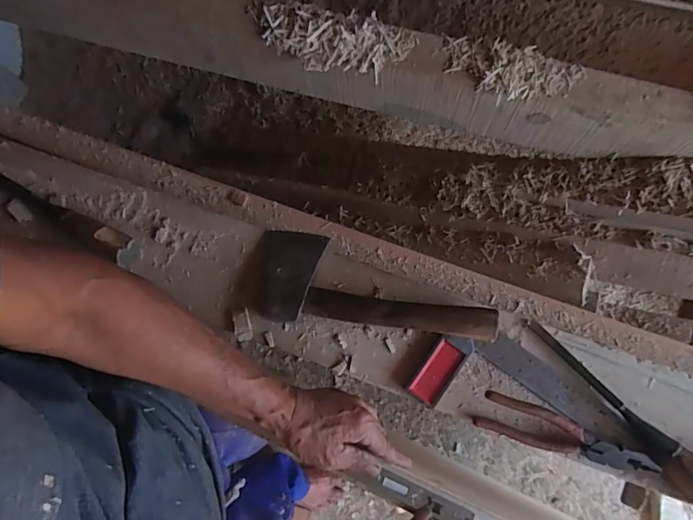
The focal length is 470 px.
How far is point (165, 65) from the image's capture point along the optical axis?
131.2cm

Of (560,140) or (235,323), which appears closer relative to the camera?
(235,323)

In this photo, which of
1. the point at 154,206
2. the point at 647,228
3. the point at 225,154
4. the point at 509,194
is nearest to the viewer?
the point at 154,206

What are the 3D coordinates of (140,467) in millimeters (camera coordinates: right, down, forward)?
(-158, 159, 359)

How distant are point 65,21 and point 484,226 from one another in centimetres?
76.3

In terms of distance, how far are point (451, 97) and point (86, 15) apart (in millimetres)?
569

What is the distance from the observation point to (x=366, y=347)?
0.572 metres

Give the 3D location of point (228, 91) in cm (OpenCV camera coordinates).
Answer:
(-32.0, -45.6, 126.7)

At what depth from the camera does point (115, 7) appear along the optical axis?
27.08 inches

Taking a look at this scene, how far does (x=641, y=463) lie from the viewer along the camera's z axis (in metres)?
0.508

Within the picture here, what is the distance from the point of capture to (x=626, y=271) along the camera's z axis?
0.722 meters

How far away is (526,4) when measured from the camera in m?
0.864

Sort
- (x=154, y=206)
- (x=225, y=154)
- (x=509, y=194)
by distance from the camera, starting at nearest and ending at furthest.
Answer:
(x=154, y=206) → (x=509, y=194) → (x=225, y=154)

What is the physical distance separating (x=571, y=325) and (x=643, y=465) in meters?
0.183

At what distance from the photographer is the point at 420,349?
563mm

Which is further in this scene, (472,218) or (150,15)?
(472,218)

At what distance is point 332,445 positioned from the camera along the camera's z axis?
1.475 feet

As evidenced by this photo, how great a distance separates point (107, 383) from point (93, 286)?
0.113 meters

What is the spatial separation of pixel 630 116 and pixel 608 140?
54 mm

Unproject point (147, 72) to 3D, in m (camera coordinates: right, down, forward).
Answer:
(-0.568, -0.535, 1.335)

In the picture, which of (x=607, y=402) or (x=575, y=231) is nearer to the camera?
(x=607, y=402)

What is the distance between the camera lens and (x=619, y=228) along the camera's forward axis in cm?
71.2

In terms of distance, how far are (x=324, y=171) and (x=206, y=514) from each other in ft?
2.521
